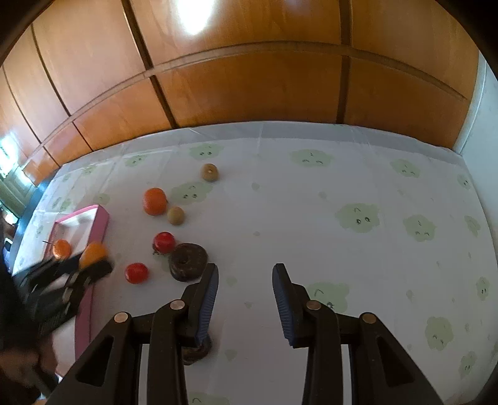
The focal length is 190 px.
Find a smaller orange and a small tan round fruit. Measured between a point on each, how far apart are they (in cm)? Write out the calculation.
Smaller orange: pixel (96, 250), depth ~ 14.1 cm
Small tan round fruit: pixel (175, 215), depth ~ 23.5 cm
Difference across the image ~ 6.4 cm
Depth difference = 23.5 - 14.1 = 9.4 cm
Straight-line distance = sqrt(difference across the image**2 + depth difference**2) = sqrt(6.4**2 + 9.4**2) = 11.4 cm
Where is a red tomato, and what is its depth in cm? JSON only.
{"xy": [137, 272], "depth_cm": 19.7}
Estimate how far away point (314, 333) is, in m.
0.06
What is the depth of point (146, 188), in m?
0.29
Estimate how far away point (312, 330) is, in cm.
6.6
